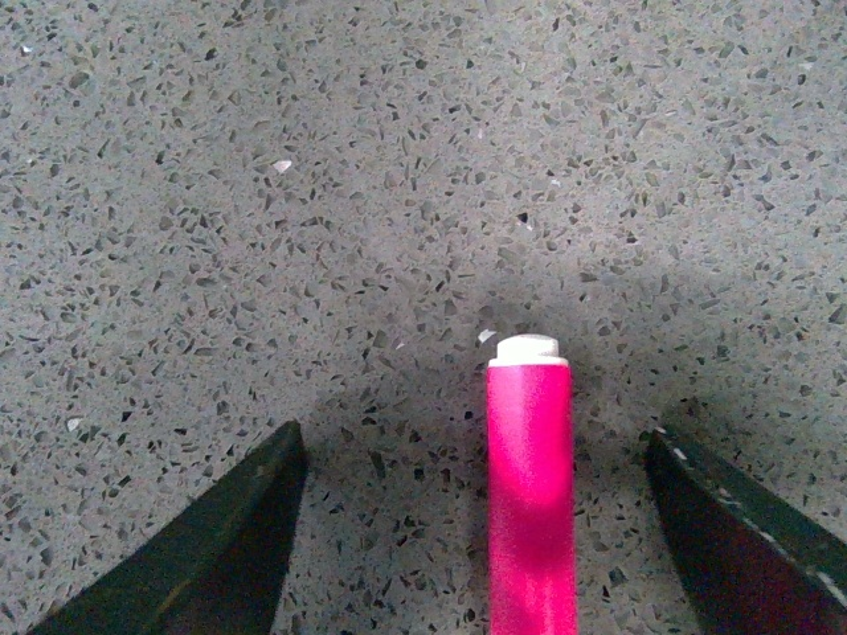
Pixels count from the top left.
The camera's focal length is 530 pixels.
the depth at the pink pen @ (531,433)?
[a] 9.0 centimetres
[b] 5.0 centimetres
a

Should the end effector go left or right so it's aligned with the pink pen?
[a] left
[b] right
b

